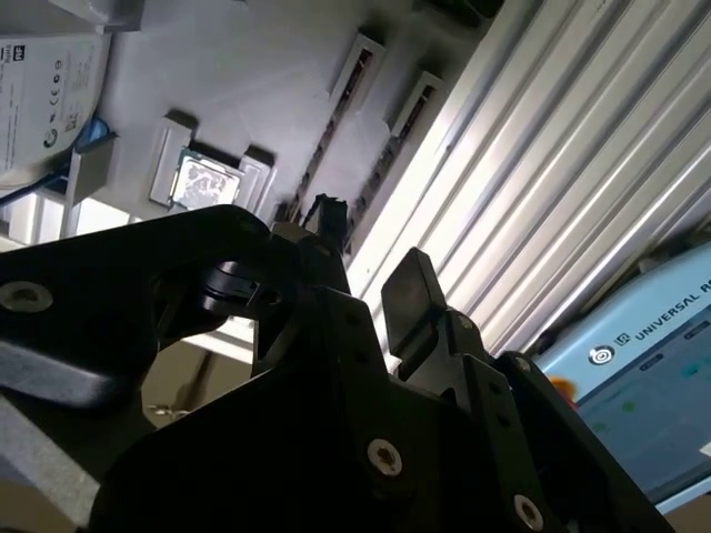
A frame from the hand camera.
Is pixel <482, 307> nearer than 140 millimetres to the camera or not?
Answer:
no
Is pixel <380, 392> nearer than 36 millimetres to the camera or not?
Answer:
no
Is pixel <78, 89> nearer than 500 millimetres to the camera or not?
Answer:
yes
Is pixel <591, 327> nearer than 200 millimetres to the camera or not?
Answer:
no
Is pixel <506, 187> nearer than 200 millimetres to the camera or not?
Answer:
no
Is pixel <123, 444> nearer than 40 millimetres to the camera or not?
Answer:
no
